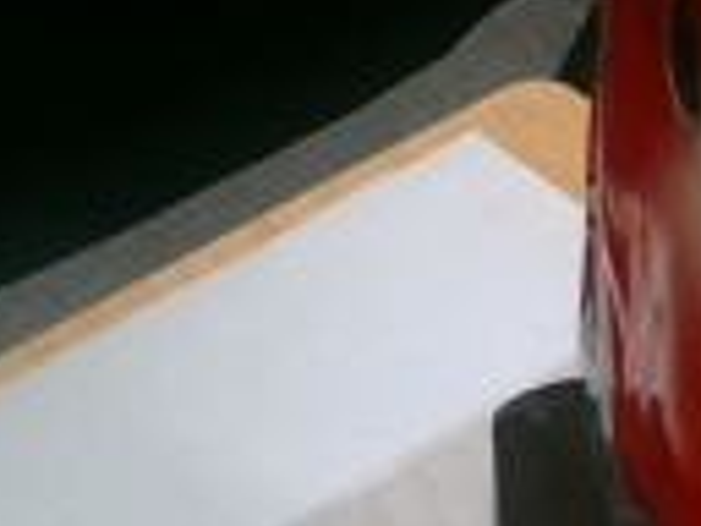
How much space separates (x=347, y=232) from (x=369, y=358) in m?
0.076

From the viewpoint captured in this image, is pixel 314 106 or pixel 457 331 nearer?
pixel 457 331

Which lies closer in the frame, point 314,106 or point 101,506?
point 101,506

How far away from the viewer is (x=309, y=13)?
54.49 inches

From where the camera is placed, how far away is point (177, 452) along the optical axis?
44.7 cm

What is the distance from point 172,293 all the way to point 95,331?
0.127ft

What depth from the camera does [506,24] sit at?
69.12 inches

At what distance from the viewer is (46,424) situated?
474 millimetres

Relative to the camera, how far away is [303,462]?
0.430 m

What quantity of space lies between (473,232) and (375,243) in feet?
0.137

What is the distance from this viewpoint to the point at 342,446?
43.2cm

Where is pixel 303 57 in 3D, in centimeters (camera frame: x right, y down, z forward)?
(-4.8, -23.1, 141.9)

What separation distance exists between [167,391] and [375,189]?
0.133 m

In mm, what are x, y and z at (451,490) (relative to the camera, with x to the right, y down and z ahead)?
(27, 60, 308)

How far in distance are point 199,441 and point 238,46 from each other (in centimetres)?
96.0

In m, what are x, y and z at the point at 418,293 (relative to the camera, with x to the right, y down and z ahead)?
(0.028, 0.013, 0.481)

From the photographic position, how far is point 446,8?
1488 mm

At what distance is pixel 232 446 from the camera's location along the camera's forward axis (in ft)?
1.456

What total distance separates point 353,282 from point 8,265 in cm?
93.6

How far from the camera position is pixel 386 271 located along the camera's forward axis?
0.496m
